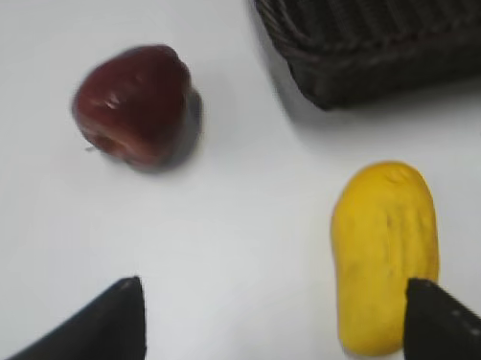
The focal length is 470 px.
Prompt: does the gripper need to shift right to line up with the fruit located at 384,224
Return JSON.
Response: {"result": true}

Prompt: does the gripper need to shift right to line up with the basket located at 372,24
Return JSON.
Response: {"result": true}

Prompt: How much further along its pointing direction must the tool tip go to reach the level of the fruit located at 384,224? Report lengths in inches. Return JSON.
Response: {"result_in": 5.5}

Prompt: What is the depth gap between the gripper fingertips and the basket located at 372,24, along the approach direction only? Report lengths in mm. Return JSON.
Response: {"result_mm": 275}

